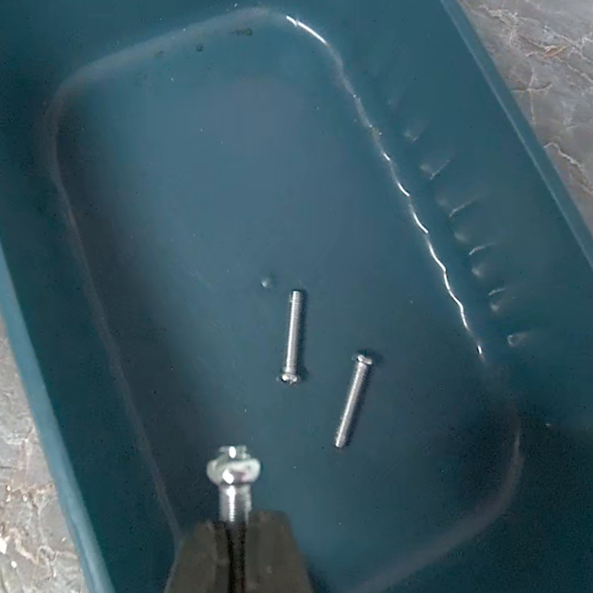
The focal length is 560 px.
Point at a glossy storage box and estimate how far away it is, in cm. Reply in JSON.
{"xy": [238, 123], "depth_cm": 24.4}
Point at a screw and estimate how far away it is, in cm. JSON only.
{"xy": [360, 359], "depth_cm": 21.7}
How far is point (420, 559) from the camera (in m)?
0.20
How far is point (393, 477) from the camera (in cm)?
20.9
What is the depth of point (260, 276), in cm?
22.7
